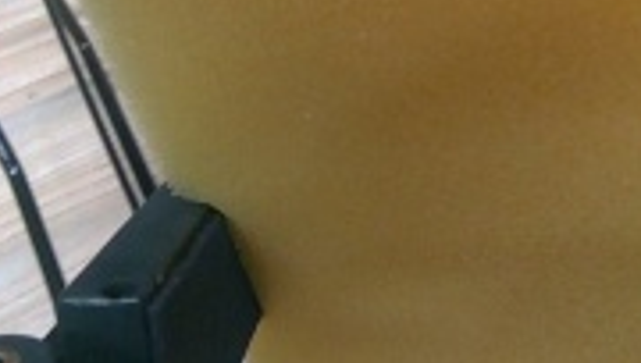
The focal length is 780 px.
(1) Tell me the distance from the viewpoint to point (464, 261).
[A] 11.4 cm
[B] 7.5 cm
Solution: [B] 7.5 cm
(2) Tell me the distance between the camera and the sponge at (553, 48).
[A] 3.0 cm
[B] 5.0 cm
[C] 1.8 cm
Solution: [B] 5.0 cm
(3) Measure the straight-line distance from the sponge at (553, 48) to point (315, 208). In cm, please.
Solution: 3.0 cm
(4) Quick one: depth of point (471, 51)?
[A] 5.2 cm
[B] 9.5 cm
Solution: [A] 5.2 cm
(5) camera to point (315, 208) distance pls
[A] 4.1 cm
[B] 22.7 cm
[C] 12.9 cm
[D] 7.3 cm
Solution: [D] 7.3 cm
(6) Estimate how far from the lens point (372, 33) is.
[A] 2.9 cm
[B] 5.3 cm
[C] 1.6 cm
Solution: [B] 5.3 cm
